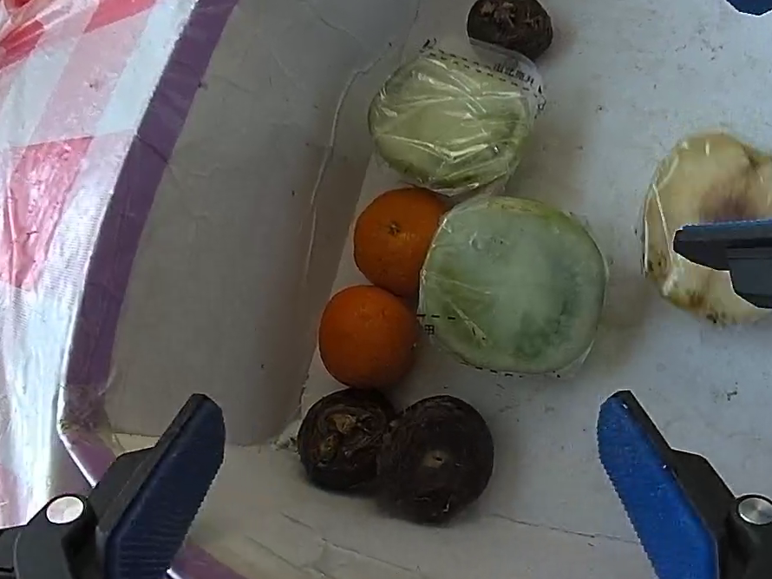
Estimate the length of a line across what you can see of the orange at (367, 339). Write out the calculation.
True size ≈ 3.7 cm
Edge pixels: (367, 286), (367, 388)
Size in the image = 388 − 286 = 102 px
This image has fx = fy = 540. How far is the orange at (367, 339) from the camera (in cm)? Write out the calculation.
Distance = focal length × true size ÷ size in the image = 540 × 3.7 ÷ 102 = 19.6 cm
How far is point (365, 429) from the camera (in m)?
0.182
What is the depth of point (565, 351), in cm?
16.9
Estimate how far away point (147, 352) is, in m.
0.140
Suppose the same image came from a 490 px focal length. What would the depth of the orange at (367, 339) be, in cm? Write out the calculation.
Distance = focal length × true size ÷ size in the image = 490 × 3.7 ÷ 102 = 17.8 cm
